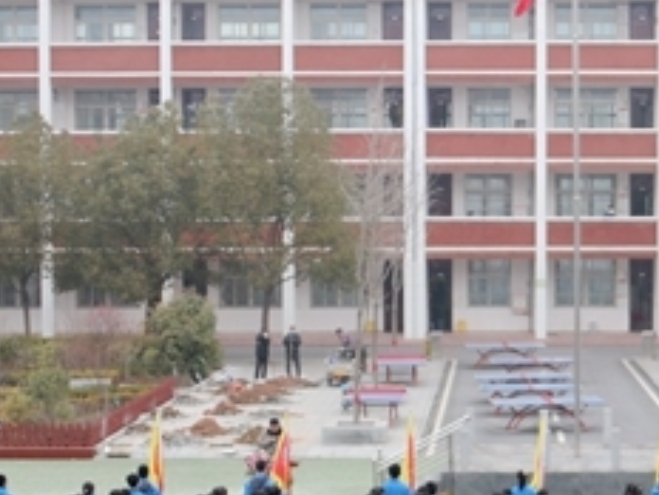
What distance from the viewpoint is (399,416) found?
109ft

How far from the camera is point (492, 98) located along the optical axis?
2104 inches

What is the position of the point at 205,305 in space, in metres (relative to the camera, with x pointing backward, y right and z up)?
(-37.83, -2.48, -1.19)

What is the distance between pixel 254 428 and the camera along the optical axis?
31.1 m

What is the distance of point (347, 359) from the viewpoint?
43.5m

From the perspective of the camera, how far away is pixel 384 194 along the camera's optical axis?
45860 millimetres

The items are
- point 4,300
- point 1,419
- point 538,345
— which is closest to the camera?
point 1,419

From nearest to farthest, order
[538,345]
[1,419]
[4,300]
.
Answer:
[1,419] < [538,345] < [4,300]

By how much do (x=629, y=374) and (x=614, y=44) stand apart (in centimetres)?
1324

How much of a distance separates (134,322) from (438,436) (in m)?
23.8

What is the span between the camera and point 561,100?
5283cm

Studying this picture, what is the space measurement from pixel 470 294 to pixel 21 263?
15.1m

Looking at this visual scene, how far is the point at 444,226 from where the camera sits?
52521 millimetres

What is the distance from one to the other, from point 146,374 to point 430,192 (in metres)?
17.8

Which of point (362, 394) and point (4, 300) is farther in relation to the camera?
point (4, 300)

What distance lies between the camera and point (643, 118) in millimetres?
52884

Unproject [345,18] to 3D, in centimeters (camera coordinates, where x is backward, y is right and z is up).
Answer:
(-5343, 47, 649)

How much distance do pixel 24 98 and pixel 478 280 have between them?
14.0 metres

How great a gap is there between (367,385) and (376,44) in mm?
16587

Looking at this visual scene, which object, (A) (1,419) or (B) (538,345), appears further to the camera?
(B) (538,345)

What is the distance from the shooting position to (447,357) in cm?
4685

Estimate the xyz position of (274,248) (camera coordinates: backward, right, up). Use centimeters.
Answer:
(-4333, -127, -4)

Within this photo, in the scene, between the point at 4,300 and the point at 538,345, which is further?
the point at 4,300
